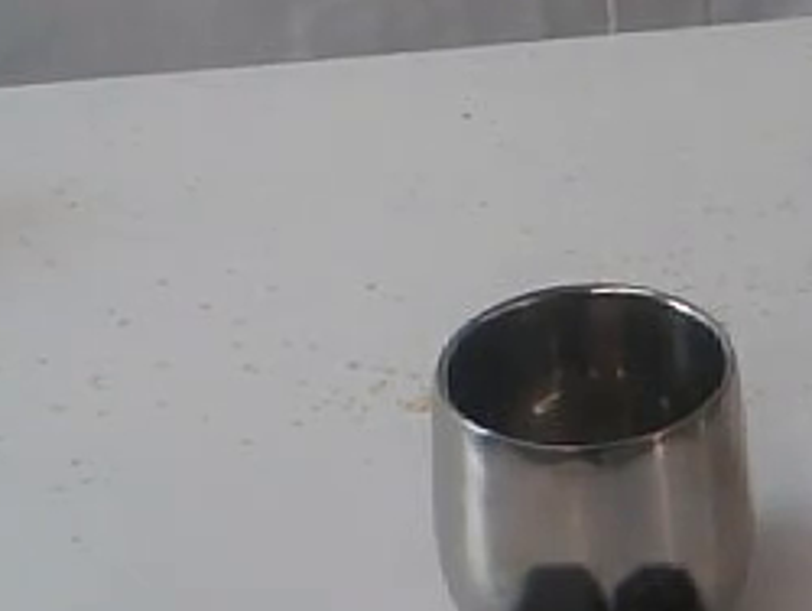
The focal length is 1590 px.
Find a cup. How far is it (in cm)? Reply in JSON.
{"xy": [586, 401], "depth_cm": 38.6}
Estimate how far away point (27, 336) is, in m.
0.531
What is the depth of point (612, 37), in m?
0.729
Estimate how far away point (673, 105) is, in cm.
65.3
